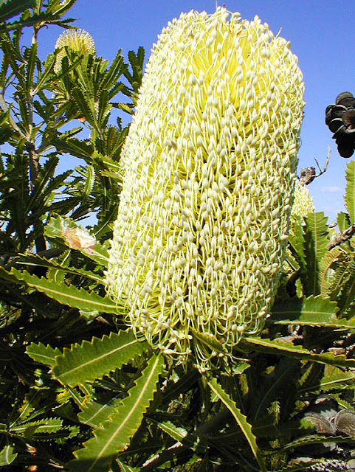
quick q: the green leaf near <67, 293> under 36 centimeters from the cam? yep
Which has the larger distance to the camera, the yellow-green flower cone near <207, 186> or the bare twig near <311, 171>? When the yellow-green flower cone near <207, 186> and the bare twig near <311, 171> are compared by camera distance, the farther is the bare twig.
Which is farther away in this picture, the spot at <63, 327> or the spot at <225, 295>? Of the spot at <63, 327> and the spot at <225, 295>, the one farther from the camera is the spot at <63, 327>.
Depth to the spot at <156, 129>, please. The camera is separated from the spot at <156, 129> by 24 centimeters.
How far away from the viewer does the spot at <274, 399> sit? The distance between the lens and the spot at <274, 399> is 28 centimeters.
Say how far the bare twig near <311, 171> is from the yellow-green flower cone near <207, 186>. The real-world distance between the bare twig near <311, 171> and the yellow-green flower cone near <207, 186> is approximately 30 centimeters.
